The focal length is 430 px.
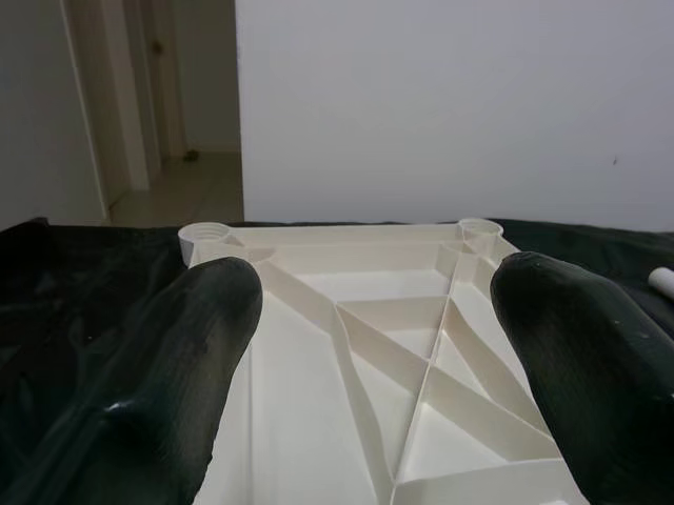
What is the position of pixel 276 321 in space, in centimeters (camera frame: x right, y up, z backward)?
(-5.3, -5.7, -33.7)

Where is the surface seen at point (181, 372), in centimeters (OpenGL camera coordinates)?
(-2.3, -1.8, -6.1)

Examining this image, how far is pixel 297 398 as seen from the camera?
0.857 ft

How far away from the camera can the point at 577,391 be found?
0.229 feet

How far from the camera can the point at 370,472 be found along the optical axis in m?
0.218

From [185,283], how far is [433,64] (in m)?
0.490

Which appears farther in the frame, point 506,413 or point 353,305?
point 353,305

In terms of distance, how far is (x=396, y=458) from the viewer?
0.229m

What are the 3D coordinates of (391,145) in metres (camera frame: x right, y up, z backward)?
(0.060, 0.131, -0.532)

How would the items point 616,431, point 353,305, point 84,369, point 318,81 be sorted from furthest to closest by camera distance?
point 318,81 → point 353,305 → point 84,369 → point 616,431

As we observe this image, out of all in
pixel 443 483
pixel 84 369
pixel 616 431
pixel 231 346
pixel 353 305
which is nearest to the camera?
pixel 616 431

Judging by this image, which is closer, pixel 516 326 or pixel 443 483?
pixel 516 326

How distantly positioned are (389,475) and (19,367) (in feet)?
0.802

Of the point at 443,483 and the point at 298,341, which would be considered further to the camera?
the point at 298,341

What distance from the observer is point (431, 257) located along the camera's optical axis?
1.476 feet

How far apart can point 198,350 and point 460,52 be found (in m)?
0.516

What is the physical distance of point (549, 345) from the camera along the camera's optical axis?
7.8cm

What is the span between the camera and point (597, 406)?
0.065 meters

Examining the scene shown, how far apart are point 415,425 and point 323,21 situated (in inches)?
16.47

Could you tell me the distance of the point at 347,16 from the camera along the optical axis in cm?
46.2

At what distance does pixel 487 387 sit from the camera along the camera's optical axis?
285mm

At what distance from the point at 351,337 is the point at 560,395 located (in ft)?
0.797

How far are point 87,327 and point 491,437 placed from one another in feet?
0.948
